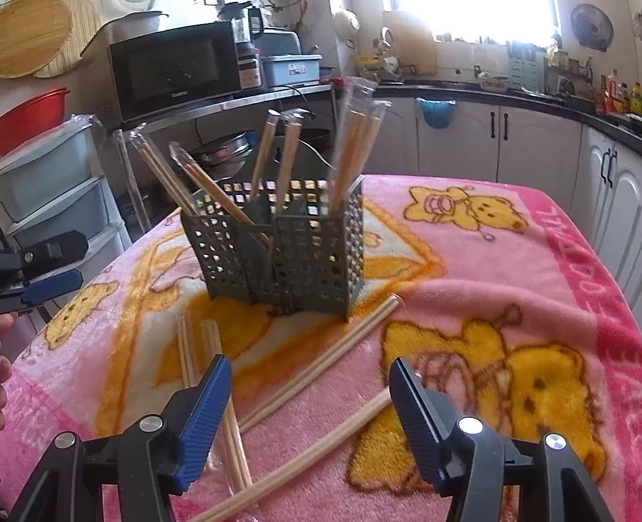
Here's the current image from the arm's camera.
the dark perforated plastic basket at pixel (278,251) camera depth: 11.3 inches.
greater camera distance (the pink blanket at pixel (492,266), point (459,64)): Point (459,64).
the dark perforated plastic basket at pixel (278,251) ↔ the pink blanket at pixel (492,266) distance: 10.0 inches.
point (299,233) distance from viewpoint: 10.6 inches.
depth of point (182,426): 2.8 inches.
